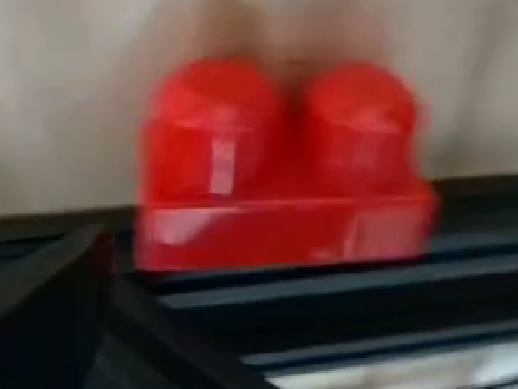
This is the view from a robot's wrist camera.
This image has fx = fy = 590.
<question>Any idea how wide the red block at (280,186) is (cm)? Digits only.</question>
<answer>3.8</answer>
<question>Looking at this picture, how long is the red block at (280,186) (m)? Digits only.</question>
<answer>0.058</answer>
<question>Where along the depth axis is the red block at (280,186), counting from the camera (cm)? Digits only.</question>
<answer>12.5</answer>
